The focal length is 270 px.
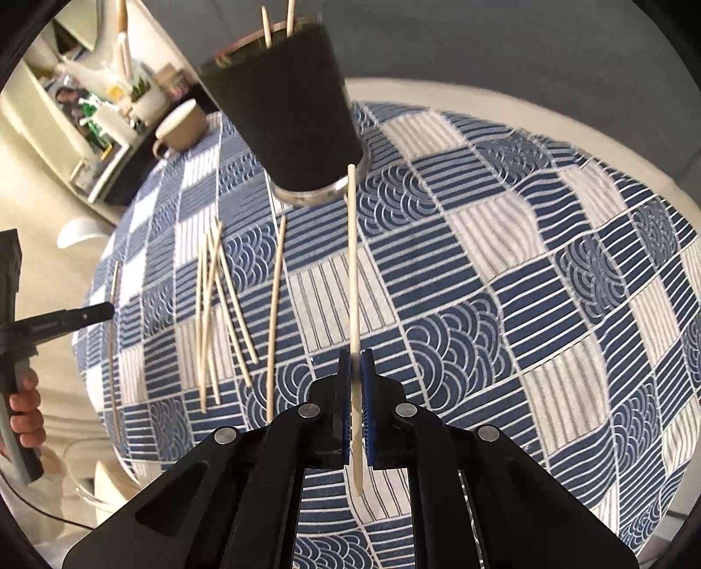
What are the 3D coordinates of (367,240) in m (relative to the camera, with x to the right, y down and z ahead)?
(0.015, -0.043, 0.228)

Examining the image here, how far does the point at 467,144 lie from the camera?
240 millimetres

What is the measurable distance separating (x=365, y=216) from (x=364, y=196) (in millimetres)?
23

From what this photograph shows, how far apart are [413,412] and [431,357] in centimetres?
11.1

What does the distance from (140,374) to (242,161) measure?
31.1cm

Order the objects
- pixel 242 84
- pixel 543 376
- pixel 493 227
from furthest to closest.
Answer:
pixel 493 227, pixel 543 376, pixel 242 84

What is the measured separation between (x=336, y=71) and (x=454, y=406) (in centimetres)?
26.7

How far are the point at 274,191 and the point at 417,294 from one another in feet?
0.635

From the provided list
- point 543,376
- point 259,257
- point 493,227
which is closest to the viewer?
point 543,376

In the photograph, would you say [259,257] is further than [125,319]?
No

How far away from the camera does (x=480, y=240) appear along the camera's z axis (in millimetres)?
202

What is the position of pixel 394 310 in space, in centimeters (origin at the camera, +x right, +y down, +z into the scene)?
(3.3, 1.5, 20.2)

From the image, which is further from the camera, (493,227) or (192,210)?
(192,210)

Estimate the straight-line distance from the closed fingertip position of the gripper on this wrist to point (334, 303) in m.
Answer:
0.092

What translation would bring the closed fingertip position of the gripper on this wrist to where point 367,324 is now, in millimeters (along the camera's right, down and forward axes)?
(12, -10, 74)

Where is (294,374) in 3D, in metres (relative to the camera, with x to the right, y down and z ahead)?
(-0.044, 0.066, 0.204)

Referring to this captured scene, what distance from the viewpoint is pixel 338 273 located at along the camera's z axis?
0.736 ft

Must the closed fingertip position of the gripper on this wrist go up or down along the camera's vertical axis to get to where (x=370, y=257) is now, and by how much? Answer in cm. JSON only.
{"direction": "up", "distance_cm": 6.4}

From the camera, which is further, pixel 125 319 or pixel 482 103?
pixel 125 319

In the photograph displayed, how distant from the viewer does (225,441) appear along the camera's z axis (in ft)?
0.208

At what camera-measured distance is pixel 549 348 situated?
6.28 inches

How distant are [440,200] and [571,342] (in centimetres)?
16.7

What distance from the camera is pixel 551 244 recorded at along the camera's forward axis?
0.183 meters

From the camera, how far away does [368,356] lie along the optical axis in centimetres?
11.7

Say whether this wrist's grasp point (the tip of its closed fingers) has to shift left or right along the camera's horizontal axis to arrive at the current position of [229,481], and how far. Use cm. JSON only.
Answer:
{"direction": "left", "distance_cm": 3.3}

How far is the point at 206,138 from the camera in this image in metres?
0.391

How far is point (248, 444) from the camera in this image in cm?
6.9
